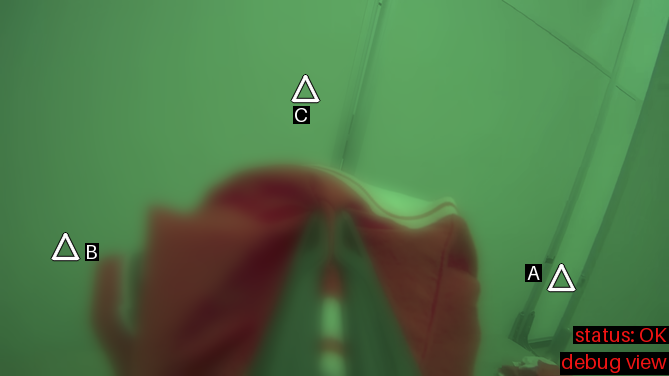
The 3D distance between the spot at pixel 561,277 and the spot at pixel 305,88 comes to 47.2 inches.
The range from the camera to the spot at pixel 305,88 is 22.6 inches.
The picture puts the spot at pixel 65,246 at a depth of 19.0 inches.
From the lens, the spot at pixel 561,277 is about 39.2 inches away.
